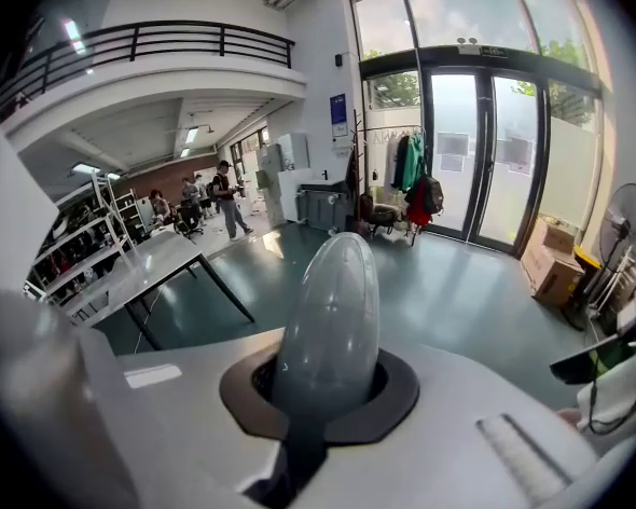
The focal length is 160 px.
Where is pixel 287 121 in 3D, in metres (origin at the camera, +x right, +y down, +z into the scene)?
(-0.658, -2.684, 2.709)

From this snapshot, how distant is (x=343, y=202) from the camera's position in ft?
7.30

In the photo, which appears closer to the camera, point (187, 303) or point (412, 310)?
point (412, 310)

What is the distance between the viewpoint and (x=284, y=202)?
10.337 ft

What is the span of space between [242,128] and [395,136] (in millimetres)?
4266

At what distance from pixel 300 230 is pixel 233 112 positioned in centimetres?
327.7

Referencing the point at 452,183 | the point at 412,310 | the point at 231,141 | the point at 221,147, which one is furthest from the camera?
the point at 221,147

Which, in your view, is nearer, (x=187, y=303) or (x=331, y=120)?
(x=187, y=303)

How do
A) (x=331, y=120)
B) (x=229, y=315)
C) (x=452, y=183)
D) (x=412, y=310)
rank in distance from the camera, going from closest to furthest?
(x=412, y=310), (x=229, y=315), (x=452, y=183), (x=331, y=120)

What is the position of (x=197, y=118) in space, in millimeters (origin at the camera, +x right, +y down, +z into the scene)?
(-2675, -2908, 2431)

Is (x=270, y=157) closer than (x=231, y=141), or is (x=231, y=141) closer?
(x=270, y=157)

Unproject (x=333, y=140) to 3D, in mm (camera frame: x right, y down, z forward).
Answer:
(237, -1842, 2293)

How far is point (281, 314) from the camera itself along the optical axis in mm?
1318

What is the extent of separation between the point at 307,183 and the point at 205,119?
3074 mm

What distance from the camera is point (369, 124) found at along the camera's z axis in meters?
2.00

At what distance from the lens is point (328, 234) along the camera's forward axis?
2541 mm

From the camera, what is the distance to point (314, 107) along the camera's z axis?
2.19 metres

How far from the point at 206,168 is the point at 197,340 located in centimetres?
675.7

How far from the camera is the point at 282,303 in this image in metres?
1.42

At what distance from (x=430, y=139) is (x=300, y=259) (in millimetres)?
2367

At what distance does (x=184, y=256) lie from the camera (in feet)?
2.75

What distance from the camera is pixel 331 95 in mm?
1892

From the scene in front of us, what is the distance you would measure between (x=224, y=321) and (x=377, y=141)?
9.321 ft
